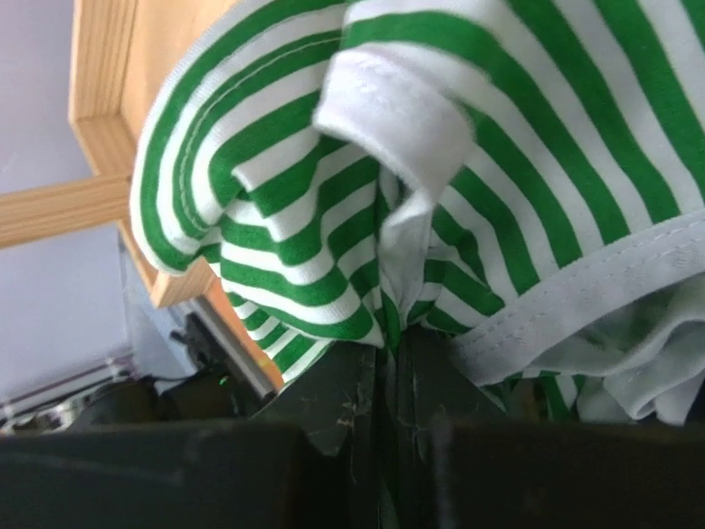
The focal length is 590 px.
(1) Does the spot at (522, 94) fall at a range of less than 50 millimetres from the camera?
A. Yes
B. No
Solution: B.
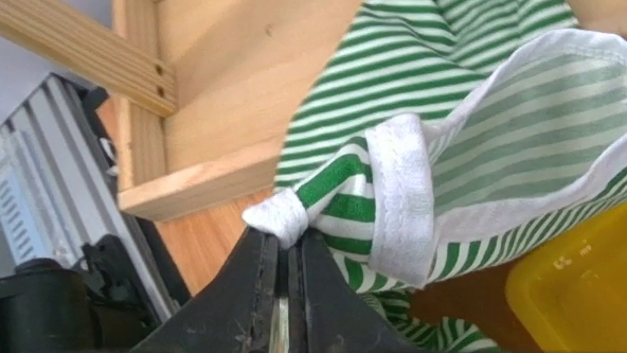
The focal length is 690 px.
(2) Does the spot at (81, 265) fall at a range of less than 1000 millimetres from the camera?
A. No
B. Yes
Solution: B.
